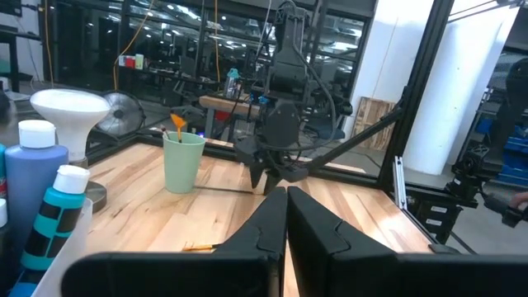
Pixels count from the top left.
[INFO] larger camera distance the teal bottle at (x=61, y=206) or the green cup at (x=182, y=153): The green cup
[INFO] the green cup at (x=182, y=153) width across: 2.6 in
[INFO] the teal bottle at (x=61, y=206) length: 4.0 in
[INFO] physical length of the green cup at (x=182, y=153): 4.8 in
